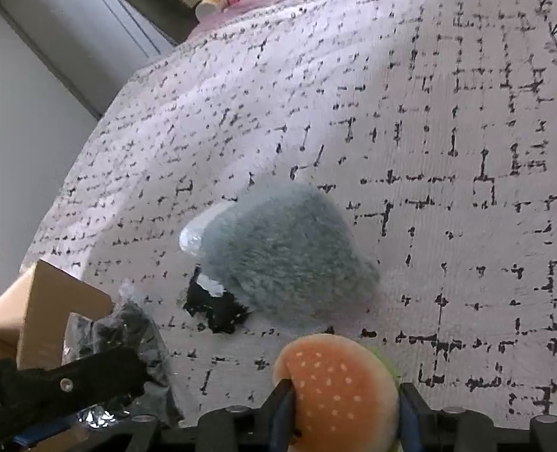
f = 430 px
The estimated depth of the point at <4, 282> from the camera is 132.4 centimeters.
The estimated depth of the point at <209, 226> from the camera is 21.7 centimeters.
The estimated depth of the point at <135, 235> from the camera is 41.6 centimeters.
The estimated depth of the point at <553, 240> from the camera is 19.5 centimeters.
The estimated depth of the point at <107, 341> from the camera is 17.2 centimeters.
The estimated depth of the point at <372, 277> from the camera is 20.5 centimeters.
